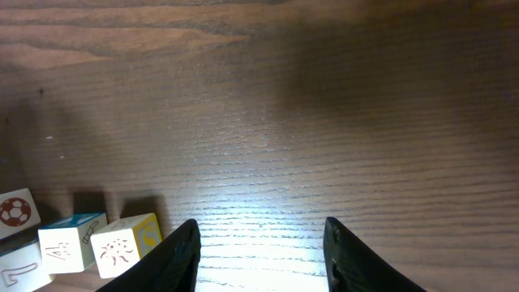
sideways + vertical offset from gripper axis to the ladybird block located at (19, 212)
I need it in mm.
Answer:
177 mm to the left; 54 mm down
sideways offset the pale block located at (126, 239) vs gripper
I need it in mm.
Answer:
83 mm to the left
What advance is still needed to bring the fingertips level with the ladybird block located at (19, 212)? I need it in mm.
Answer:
82 mm
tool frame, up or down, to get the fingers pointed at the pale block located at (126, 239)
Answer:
down
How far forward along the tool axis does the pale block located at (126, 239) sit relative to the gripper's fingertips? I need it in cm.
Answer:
5.3 cm
